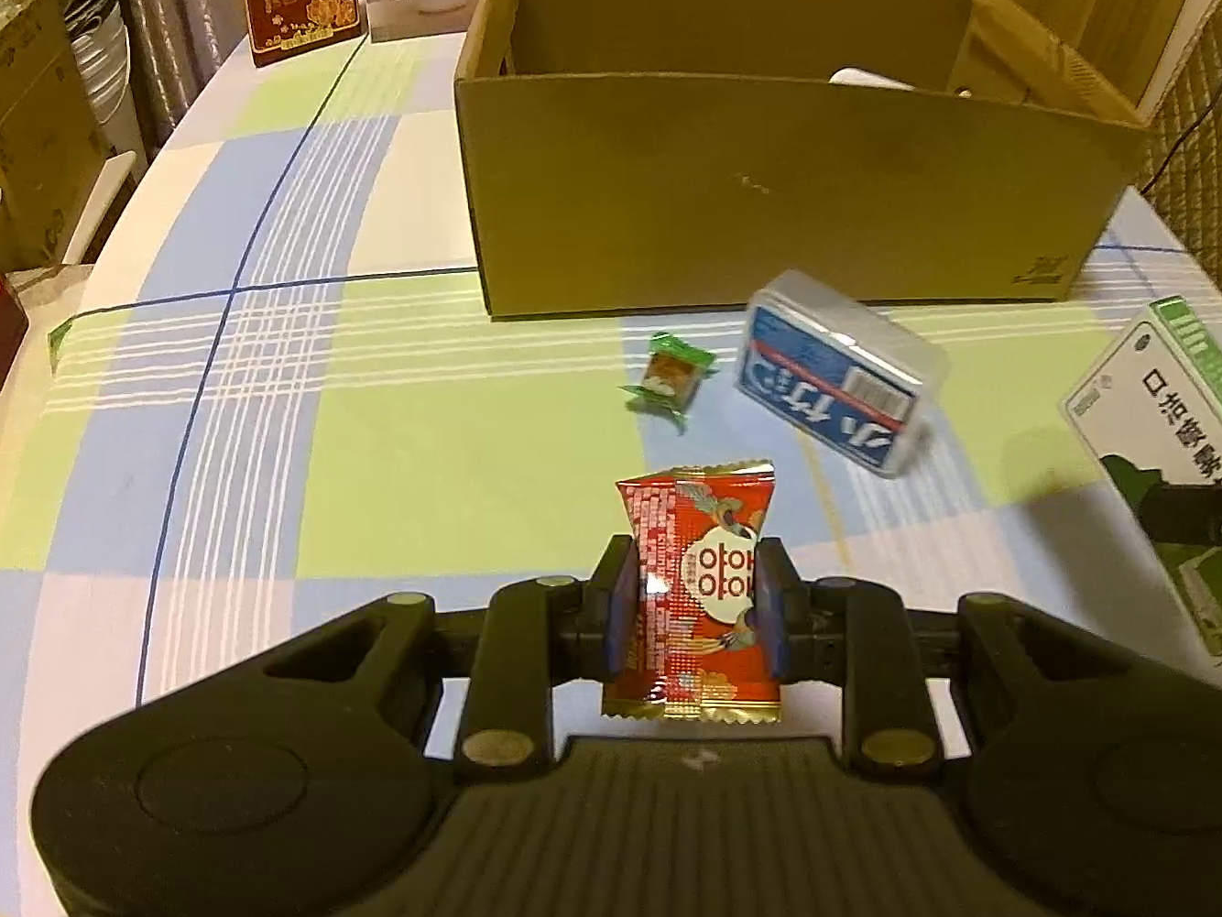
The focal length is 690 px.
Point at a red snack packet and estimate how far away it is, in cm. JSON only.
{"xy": [694, 662], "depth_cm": 14.4}
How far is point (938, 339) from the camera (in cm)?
35.4
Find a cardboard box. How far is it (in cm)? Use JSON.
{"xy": [663, 146], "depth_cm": 26.1}
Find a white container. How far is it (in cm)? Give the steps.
Location: (836, 369)
Endpoints: (747, 320), (924, 420)
Size in pixels = sqrt((924 - 747)**2 + (420 - 320)**2) = 203 px
Physical size ~ 8.4 cm
Depth = focal length * physical size / size in pixels = 690 * 8.4 / 203 = 28.6 cm
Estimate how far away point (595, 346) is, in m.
0.323
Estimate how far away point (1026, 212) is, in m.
0.319
